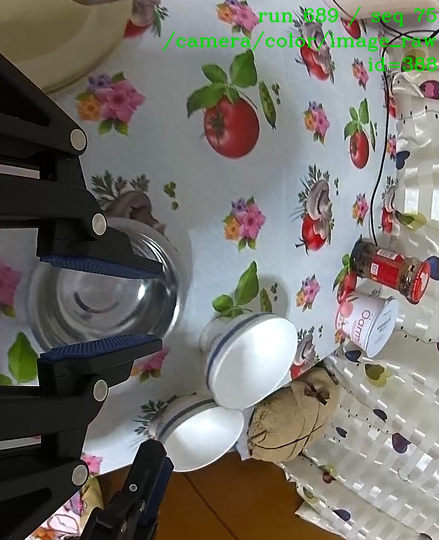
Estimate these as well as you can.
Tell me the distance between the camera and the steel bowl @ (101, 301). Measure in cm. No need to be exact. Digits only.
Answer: 23
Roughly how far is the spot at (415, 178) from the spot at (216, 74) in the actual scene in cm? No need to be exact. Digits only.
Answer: 42
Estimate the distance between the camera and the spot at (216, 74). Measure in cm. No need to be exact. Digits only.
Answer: 23
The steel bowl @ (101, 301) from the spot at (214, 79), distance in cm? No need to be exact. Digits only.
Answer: 23
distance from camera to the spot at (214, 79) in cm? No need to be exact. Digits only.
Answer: 23
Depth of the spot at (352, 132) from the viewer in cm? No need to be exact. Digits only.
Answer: 36
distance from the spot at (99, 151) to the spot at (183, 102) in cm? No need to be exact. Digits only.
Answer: 9
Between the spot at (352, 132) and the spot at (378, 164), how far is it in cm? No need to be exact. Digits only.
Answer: 11
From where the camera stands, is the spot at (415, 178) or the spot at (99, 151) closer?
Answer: spot at (99, 151)
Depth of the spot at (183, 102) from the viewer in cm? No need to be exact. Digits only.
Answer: 22
